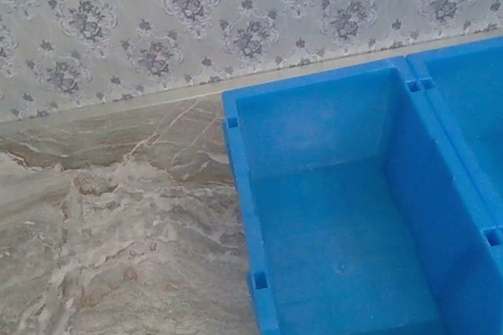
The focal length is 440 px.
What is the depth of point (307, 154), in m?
0.428
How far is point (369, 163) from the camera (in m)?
0.434
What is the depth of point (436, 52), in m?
0.354
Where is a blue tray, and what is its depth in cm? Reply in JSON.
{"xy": [387, 271], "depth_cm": 37.4}
